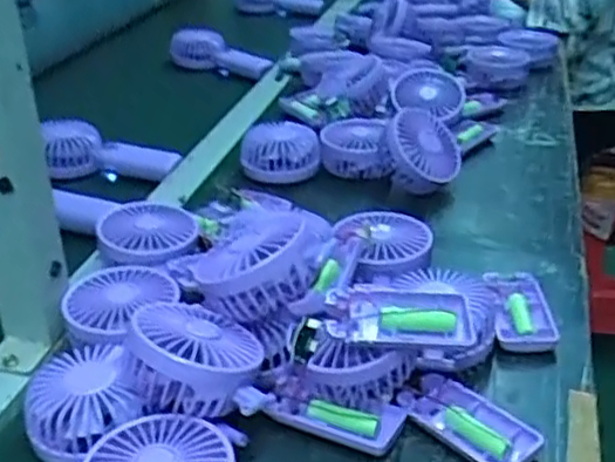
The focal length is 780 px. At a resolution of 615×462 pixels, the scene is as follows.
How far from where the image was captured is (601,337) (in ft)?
5.389

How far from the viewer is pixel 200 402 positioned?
0.486 meters

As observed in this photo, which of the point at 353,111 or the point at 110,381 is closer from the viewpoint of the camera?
the point at 110,381

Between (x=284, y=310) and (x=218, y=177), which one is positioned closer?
(x=284, y=310)

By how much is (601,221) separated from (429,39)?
2.126ft

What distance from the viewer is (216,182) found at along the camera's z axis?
0.852m

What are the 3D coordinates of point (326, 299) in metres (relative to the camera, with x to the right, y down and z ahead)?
(0.012, 0.046, 0.523)

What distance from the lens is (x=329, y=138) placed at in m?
0.862

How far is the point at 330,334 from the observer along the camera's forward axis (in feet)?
1.645

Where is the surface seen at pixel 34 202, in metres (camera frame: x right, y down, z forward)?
(-0.197, -0.021, 0.565)

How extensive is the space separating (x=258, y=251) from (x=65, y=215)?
351 mm

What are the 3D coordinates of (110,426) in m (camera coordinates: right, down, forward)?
(-0.125, 0.123, 0.496)

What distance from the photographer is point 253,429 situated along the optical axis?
510 mm

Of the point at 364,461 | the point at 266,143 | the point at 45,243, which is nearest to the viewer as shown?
the point at 364,461

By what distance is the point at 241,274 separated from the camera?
20.39 inches

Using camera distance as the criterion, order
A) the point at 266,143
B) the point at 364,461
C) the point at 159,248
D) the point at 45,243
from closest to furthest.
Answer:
the point at 364,461
the point at 45,243
the point at 159,248
the point at 266,143

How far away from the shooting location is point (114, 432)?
473 mm

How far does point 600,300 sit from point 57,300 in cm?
134.1

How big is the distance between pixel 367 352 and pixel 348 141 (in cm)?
39.6

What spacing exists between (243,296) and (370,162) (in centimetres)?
33.9

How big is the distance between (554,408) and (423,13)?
811 millimetres

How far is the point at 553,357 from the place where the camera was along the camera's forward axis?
595mm

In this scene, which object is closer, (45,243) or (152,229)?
(45,243)
